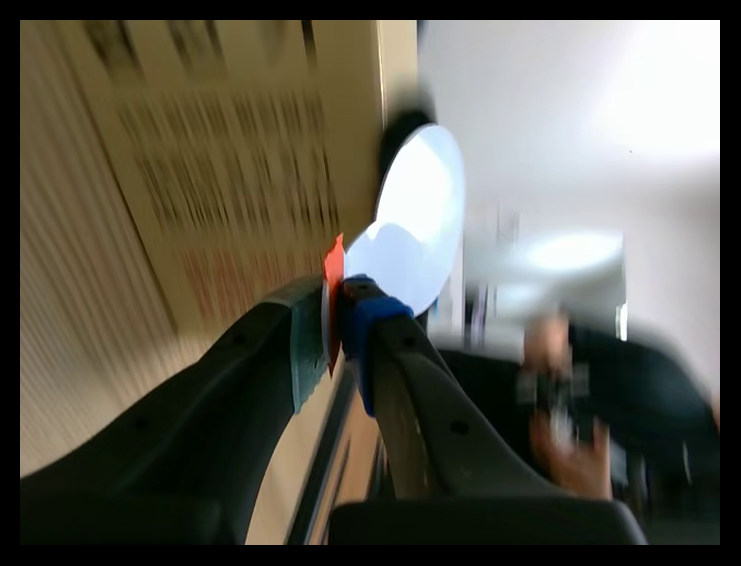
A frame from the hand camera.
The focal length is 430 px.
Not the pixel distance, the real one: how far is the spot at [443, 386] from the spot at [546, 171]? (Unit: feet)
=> 7.3 ft
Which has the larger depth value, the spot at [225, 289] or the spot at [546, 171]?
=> the spot at [546, 171]
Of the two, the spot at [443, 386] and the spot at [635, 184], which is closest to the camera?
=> the spot at [443, 386]
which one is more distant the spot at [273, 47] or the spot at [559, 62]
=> the spot at [559, 62]
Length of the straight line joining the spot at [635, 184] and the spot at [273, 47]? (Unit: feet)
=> 7.9 ft
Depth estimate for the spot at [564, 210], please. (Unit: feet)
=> 8.0 ft
